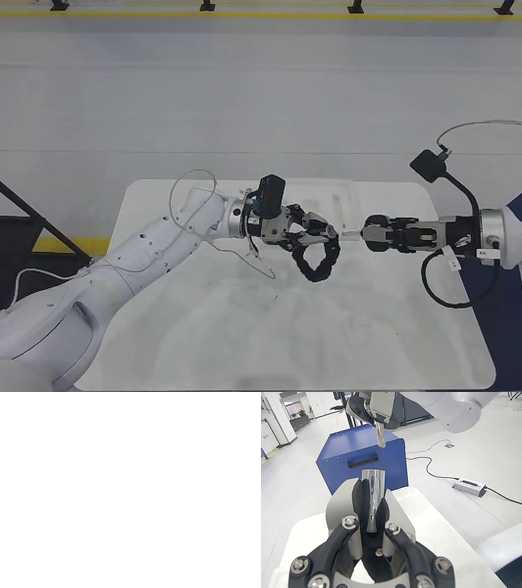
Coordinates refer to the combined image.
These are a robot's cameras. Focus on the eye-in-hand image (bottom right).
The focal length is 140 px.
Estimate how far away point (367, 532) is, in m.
0.108
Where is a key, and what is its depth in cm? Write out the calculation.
Pixel: (380, 434)
Edges: (378, 422), (382, 447)
Size in pixels = sqrt((382 - 378)^2 + (447 - 422)^2) = 25 px
Real size: about 2.4 cm
Distance from the camera = focal length * real size / size in pixels = 140 * 2.4 / 25 = 13.4 cm
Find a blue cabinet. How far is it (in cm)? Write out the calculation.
Pixel: (364, 459)
Edges: (316, 461), (404, 455)
Size in pixels = sqrt((404 - 316)^2 + (461 - 455)^2) = 88 px
Real size: about 41.1 cm
Distance from the camera = focal length * real size / size in pixels = 140 * 41.1 / 88 = 65.4 cm
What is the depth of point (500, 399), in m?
4.186
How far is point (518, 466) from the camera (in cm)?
155.7
